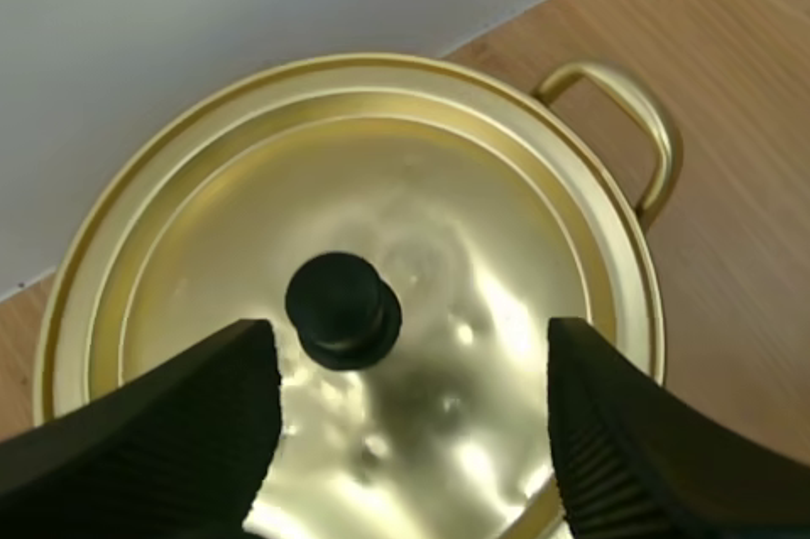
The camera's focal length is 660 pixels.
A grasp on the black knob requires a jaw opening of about 25mm.
